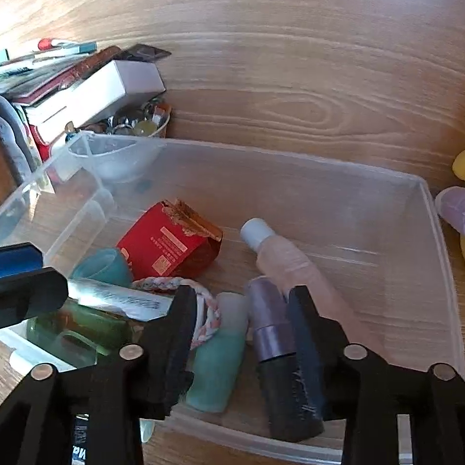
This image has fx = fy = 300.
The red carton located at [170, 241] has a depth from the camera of 193 millimetres.
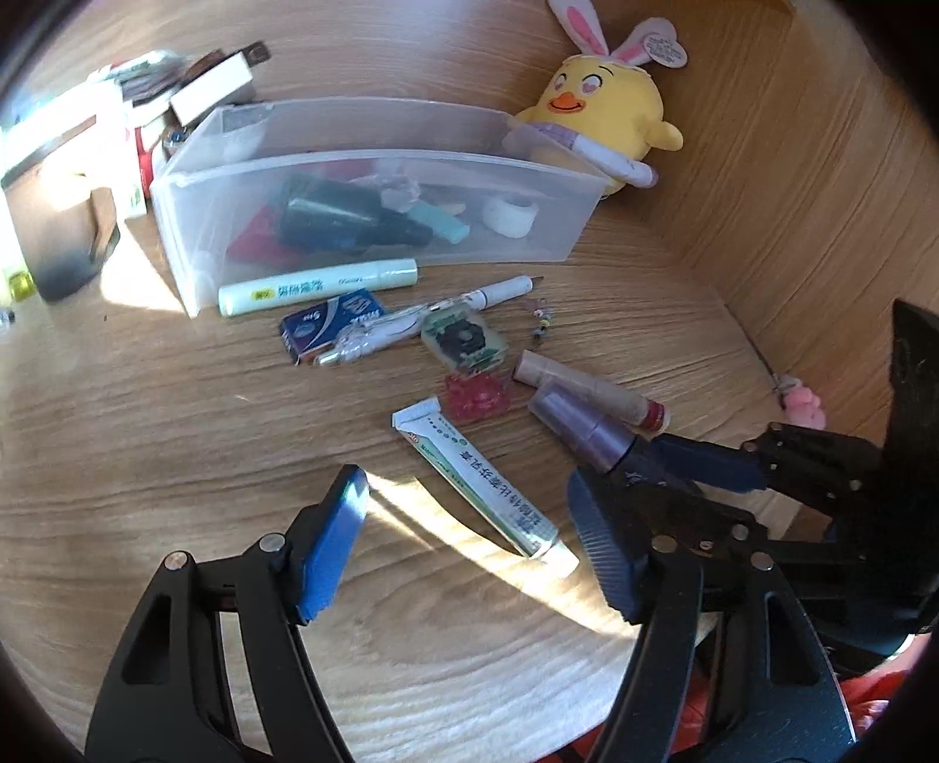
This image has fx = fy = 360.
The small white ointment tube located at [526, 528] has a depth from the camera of 115 millimetres.
